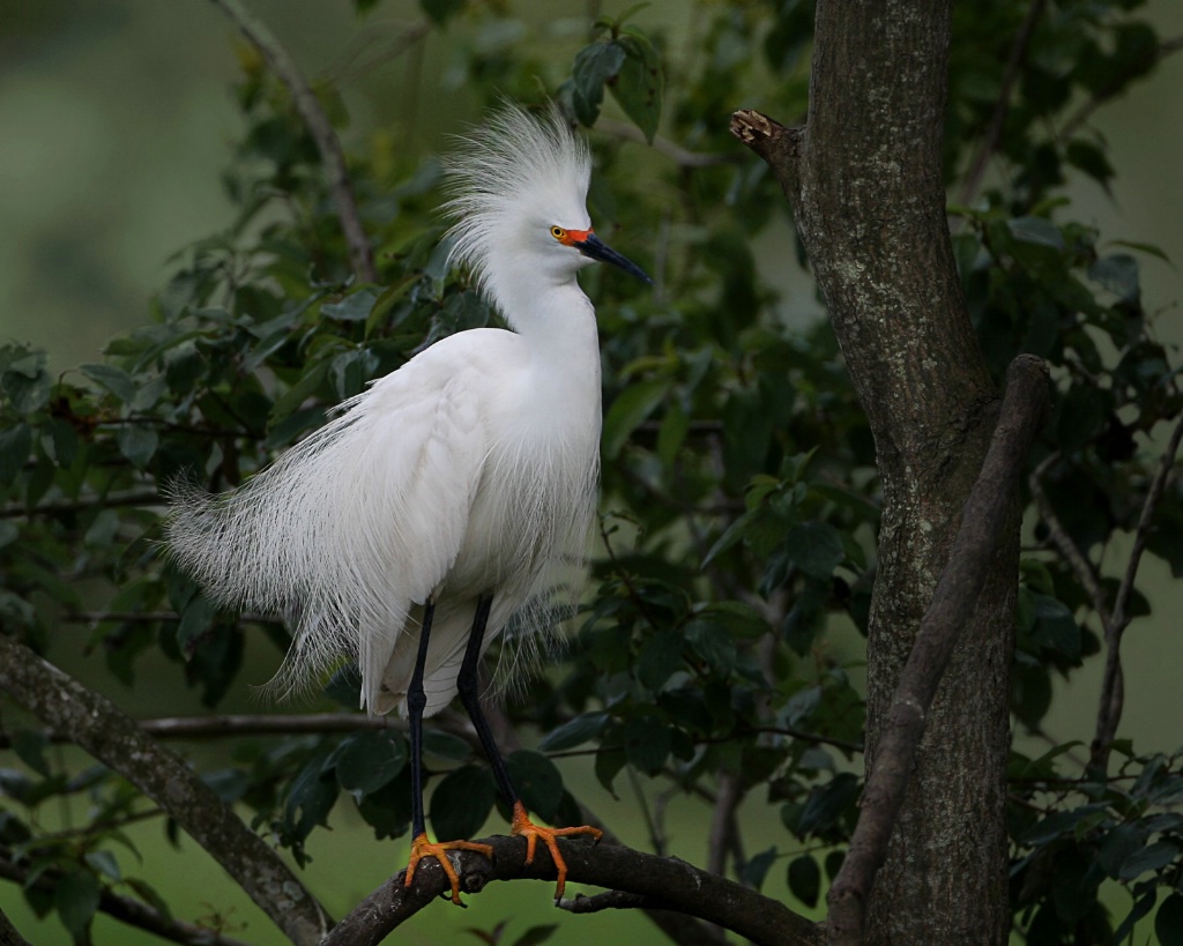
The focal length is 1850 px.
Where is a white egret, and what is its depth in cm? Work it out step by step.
Pixel: (439, 471)
Edges: (409, 880), (570, 129)
Size in the image = √((570 - 409)² + (880 - 129)²) = 768 px
Physical size ≈ 54.0 cm
Distance from the camera = focal length × physical size / size in the image = 1850 × 54.0 / 768 = 130.1 cm
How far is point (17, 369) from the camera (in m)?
1.286
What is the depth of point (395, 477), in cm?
126.4
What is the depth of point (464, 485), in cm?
127.0
